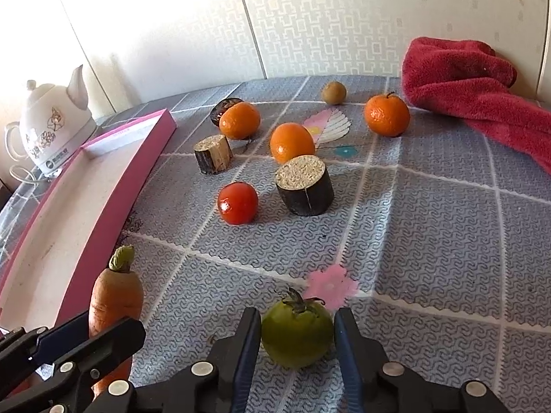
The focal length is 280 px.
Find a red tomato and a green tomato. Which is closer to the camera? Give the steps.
Red tomato: at (235, 200), depth: about 18.1 cm
Green tomato: at (296, 326), depth: about 11.6 cm
Compare the depths: 11.6 < 18.1
Closer to the camera: green tomato
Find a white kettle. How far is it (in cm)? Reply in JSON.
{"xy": [72, 123], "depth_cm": 34.2}
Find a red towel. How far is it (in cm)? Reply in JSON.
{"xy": [454, 78], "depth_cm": 19.5}
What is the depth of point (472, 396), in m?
0.061
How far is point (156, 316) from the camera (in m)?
0.163
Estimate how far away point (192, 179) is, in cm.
24.2
